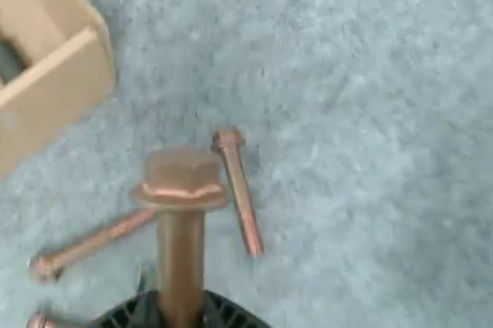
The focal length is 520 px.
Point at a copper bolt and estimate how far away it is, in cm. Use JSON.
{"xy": [228, 141], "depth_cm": 30.0}
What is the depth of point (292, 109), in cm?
32.0
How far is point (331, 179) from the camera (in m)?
0.314
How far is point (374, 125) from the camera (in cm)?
32.0
